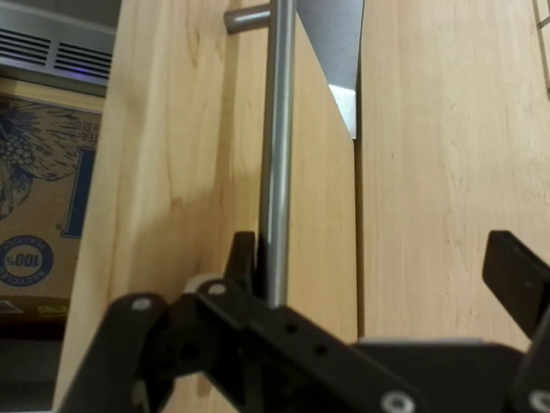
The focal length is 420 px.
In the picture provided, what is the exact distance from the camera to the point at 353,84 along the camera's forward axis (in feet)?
1.673

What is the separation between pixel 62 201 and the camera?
405mm

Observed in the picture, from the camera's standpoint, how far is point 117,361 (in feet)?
0.292

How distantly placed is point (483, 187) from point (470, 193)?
0.024 m

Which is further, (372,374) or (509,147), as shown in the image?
(509,147)

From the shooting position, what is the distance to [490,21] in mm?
649

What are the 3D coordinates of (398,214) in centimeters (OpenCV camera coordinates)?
(14.7, 1.0, 49.2)

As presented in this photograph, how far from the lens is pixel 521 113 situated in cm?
60.5

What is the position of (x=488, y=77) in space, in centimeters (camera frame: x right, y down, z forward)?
(31.6, -19.1, 60.7)

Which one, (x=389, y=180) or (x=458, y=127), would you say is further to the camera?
(x=458, y=127)

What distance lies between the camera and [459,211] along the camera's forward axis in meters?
0.521

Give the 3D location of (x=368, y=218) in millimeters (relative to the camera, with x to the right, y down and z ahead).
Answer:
(107, 13, 478)

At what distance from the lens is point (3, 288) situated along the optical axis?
36.9cm

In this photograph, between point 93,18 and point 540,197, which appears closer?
point 93,18

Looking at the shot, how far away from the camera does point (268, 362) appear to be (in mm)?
90

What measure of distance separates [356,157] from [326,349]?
43.3 cm

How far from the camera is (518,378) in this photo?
2.89 inches

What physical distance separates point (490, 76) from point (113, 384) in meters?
0.672

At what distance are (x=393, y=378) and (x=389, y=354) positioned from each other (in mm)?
19

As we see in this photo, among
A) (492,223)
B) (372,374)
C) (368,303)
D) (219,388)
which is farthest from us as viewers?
(492,223)

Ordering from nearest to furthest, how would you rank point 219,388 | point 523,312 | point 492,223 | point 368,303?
1. point 219,388
2. point 523,312
3. point 368,303
4. point 492,223

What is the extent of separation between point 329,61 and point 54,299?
37.6 cm

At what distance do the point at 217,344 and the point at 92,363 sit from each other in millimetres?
35
